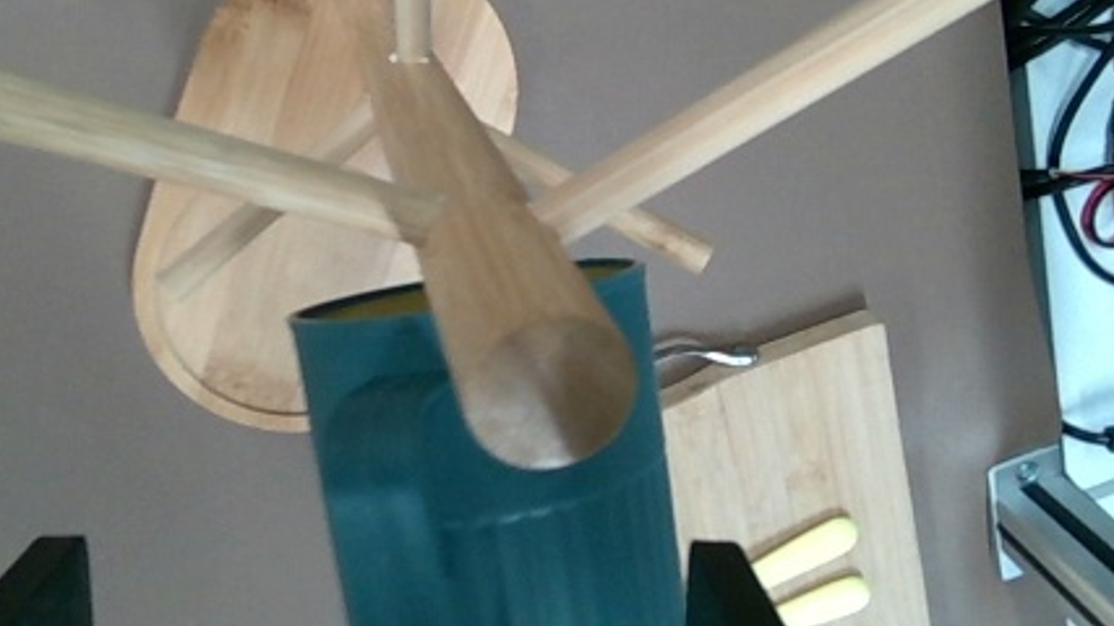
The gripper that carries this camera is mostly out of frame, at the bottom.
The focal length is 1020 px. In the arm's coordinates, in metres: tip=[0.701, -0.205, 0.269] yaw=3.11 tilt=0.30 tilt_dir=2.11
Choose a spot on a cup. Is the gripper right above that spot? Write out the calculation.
Cup: at (510, 567)
Spot straight below the gripper: (386, 587)
Error right in the image ≈ 0.020 m
Error up in the image ≈ 0.005 m
Image right, in the arm's axes = (cos(yaw), sin(yaw)) = (cos(3.11), sin(3.11)) = (-1.000, 0.032)
Image up, in the arm's axes = (-sin(yaw), cos(yaw)) = (-0.032, -1.000)
Move = error right × image right + error up × image up = 0.020 × (-1.000, 0.032) + 0.005 × (-0.032, -1.000) = (-0.020, -0.004) m
Target = tip + move = (0.701, -0.205) + (-0.020, -0.004) = (0.681, -0.209) m
Length of the move = √((-0.020)² + (-0.004)²) = 0.02040 m
Lined up (within 0.02 m)? 0.02040 ≥ 0.02, so no
